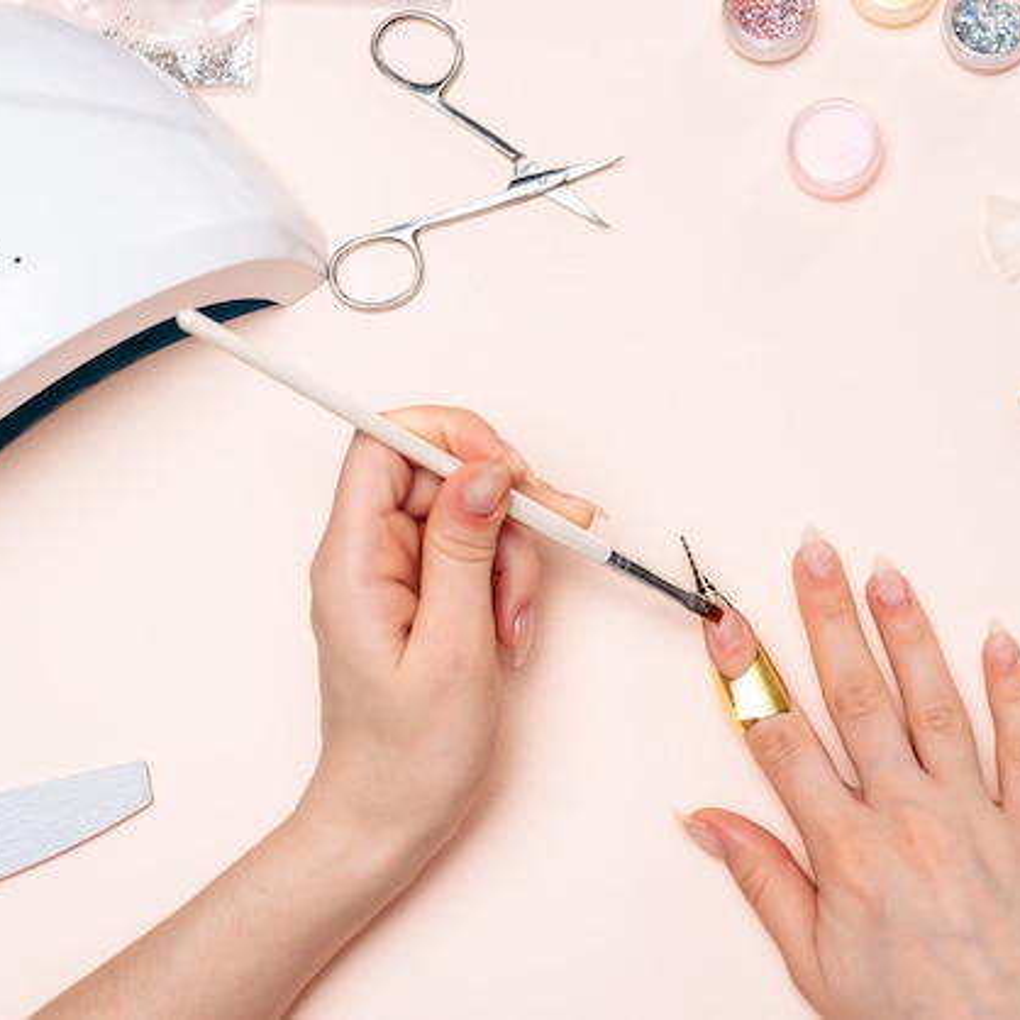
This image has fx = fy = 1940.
Find the depth of the pink jar lid. (Unit: centimeters)
Answer: 56.9cm
Is the camera more than 100cm away from the fine detail nail brush at (435,457)? Write 1 for yes and 0 for no.
Answer: 0
Judging from the image, how far is the pink jar lid at (835,150) from the fine detail nail brush at (435,457) in centimeters?
Answer: 15.5cm
